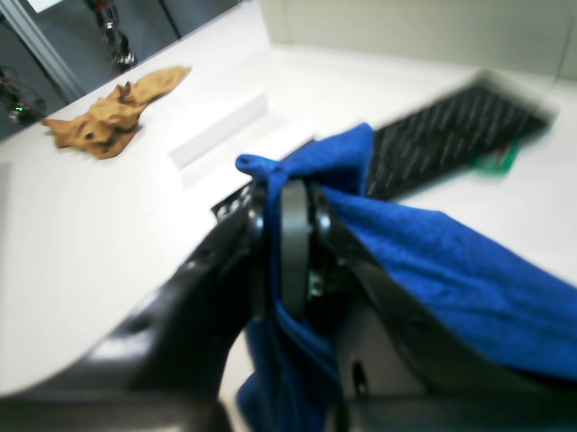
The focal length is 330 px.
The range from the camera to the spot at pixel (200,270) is 77 millimeters.
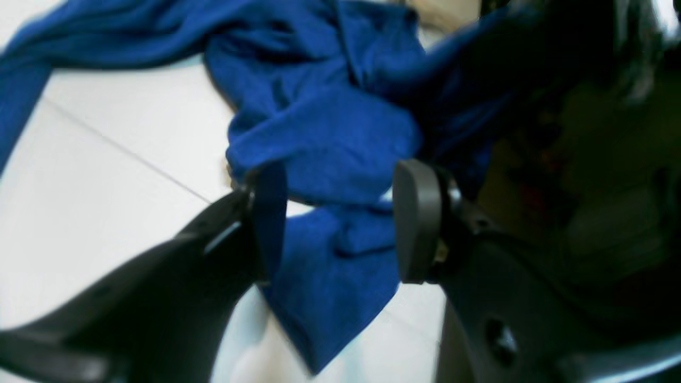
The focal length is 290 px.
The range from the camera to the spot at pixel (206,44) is 260 millimeters.
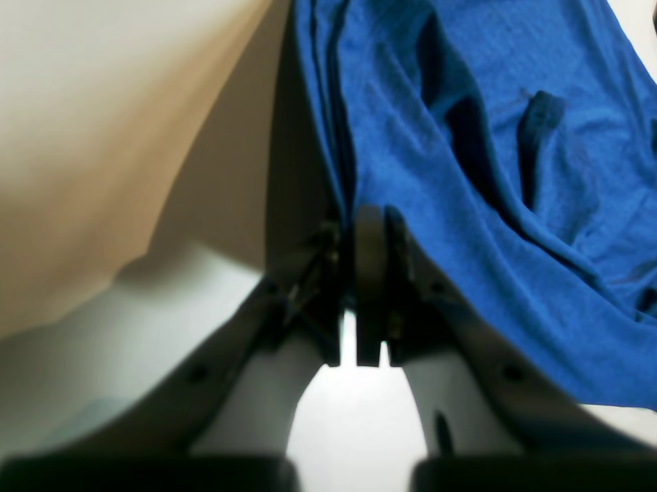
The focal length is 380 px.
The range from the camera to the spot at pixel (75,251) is 117 millimeters.
